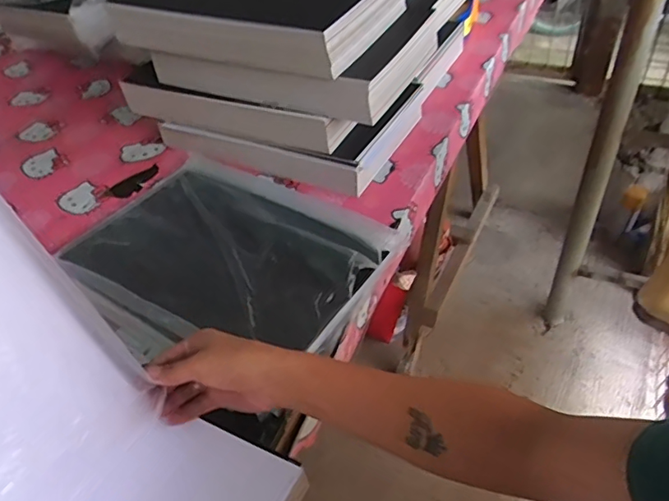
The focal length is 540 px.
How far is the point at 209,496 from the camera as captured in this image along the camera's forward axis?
45.6cm

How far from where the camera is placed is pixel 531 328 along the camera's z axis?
71.28 inches

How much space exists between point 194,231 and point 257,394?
34.1 cm

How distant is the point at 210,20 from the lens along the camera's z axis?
0.755m

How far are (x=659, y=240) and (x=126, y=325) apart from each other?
200.8 cm

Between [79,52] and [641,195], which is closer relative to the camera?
[79,52]

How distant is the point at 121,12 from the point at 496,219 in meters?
1.738

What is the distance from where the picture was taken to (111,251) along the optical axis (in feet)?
2.360

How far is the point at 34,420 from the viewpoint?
1.191 ft

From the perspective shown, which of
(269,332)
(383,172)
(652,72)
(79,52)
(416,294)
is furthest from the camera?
(652,72)

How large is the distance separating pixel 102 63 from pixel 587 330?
1675 millimetres

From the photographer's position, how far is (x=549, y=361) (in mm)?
1714

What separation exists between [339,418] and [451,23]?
1033mm

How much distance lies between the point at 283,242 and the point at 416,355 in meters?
1.003

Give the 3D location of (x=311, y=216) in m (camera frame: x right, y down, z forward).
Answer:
(-0.033, -0.048, 0.758)

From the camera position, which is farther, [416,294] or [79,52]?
[416,294]

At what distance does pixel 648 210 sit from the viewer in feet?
6.995

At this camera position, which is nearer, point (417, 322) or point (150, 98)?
point (150, 98)

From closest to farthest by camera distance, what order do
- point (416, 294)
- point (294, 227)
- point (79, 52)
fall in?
point (294, 227) → point (79, 52) → point (416, 294)

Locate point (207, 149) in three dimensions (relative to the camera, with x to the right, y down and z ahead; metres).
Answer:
(-0.217, -0.172, 0.928)

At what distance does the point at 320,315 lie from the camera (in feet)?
2.061

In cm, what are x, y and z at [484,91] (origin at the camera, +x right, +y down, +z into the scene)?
(31.8, -33.7, 115.0)

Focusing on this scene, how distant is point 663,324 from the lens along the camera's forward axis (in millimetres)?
1624
